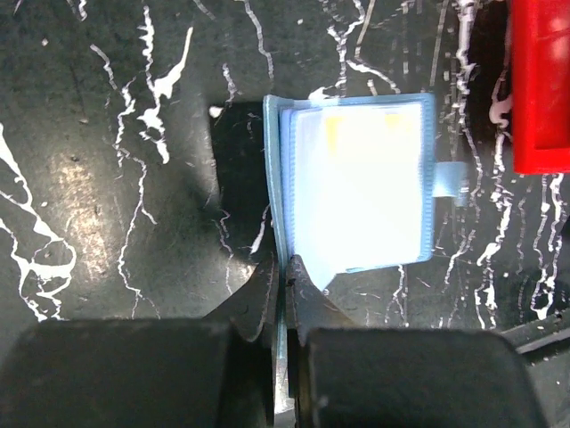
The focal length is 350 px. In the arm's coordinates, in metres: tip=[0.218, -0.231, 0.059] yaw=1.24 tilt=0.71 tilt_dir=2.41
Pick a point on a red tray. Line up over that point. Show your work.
Red tray: at (541, 21)
Spot straight below the gripper: (253, 232)
Error right in the image ≈ 0.146 m
Error up in the image ≈ 0.115 m
Image right, in the arm's axes = (cos(yaw), sin(yaw)) = (cos(1.24), sin(1.24)) = (0.325, 0.946)
Image up, in the arm's axes = (-sin(yaw), cos(yaw)) = (-0.946, 0.325)
Move = error right * image right + error up * image up = 0.146 * (0.325, 0.946) + 0.115 * (-0.946, 0.325) = (-0.061, 0.175) m
Goal = tip + move = (0.218, -0.231) + (-0.061, 0.175) = (0.157, -0.056) m
Distance to move = sqrt((-0.061)^2 + 0.175^2) = 0.185 m
Lined up to begin with (within 0.02 m)? 0.185 >= 0.02, so no
